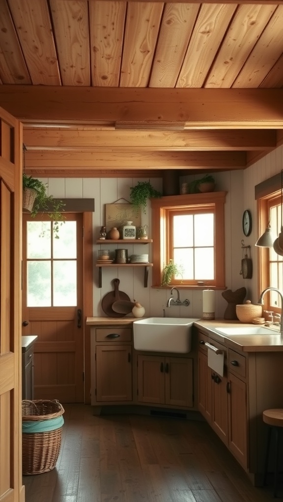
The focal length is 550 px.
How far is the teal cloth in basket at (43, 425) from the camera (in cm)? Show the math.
Edges: (22, 428), (64, 422)
True span ≈ 30.7 cm
Apparent span = √((64 − 22)² + (428 − 422)²) = 42 px
Distance = focal length × true span / apparent span = 550 × 30.7 / 42 = 402.0 cm
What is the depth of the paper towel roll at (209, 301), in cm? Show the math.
Edges: (208, 289), (208, 313)
True span ≈ 24.5 cm
Apparent span = 313 − 289 = 24 px
Distance = focal length × true span / apparent span = 550 × 24.5 / 24 = 561.5 cm
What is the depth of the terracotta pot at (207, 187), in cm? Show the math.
Edges: (198, 188), (214, 186)
True span ≈ 17.7 cm
Apparent span = √((214 − 198)² + (188 − 186)²) = 16 px
Distance = focal length × true span / apparent span = 550 × 17.7 / 16 = 608.4 cm
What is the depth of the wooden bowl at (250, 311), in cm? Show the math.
Edges: (235, 311), (262, 311)
True span ≈ 24.7 cm
Apparent span = 262 − 235 = 27 px
Distance = focal length × true span / apparent span = 550 × 24.7 / 27 = 503.1 cm
